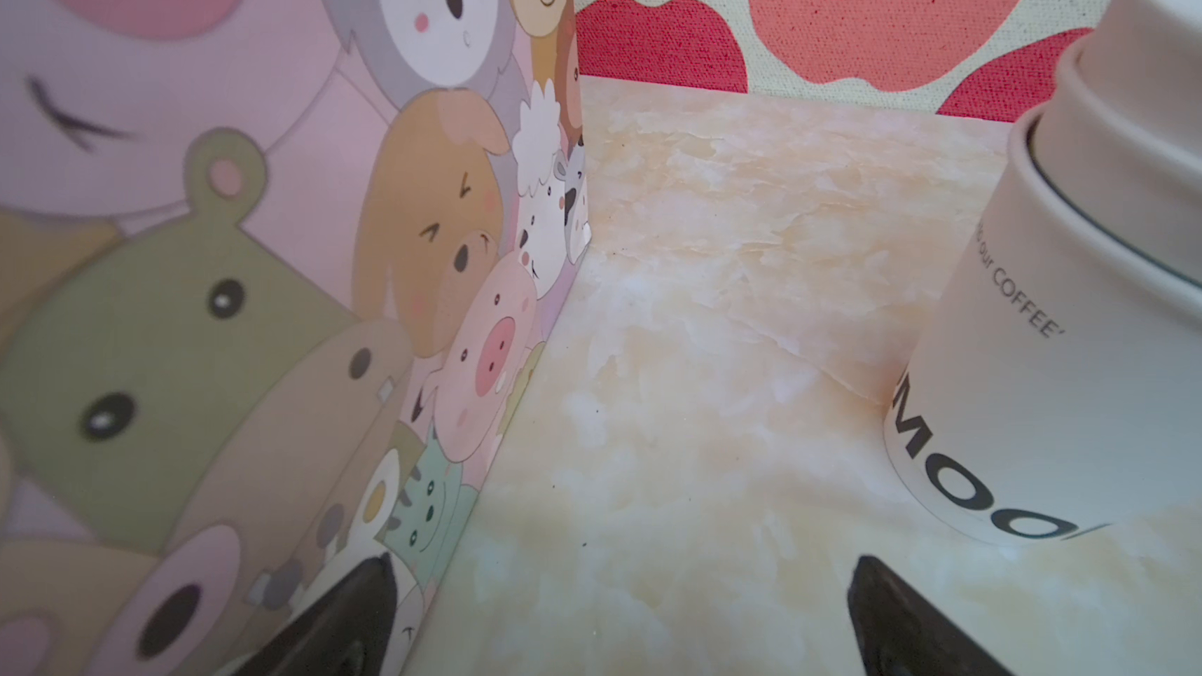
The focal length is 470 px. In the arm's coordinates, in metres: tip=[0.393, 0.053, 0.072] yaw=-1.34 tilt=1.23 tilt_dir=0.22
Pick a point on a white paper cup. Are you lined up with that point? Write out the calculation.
White paper cup: at (1099, 393)
Going straight down, the gripper lands at: (620, 645)
Gap right in the image ~ 0.101 m
Gap up in the image ~ 0.027 m
Image right, in the arm's axes = (cos(yaw), sin(yaw)) = (cos(-1.34), sin(-1.34)) = (0.229, -0.973)
Image up, in the arm's axes = (-sin(yaw), cos(yaw)) = (0.973, 0.229)
Move = gap right * image right + gap up * image up = 0.101 * (0.229, -0.973) + 0.027 * (0.973, 0.229) = (0.049, -0.092) m
New position = tip + move = (0.393, 0.053) + (0.049, -0.092) = (0.442, -0.039) m
Distance to move = sqrt(0.049**2 + (-0.092)**2) = 0.104 m
Lined up (within 0.02 m)? 0.104 >= 0.02, so no
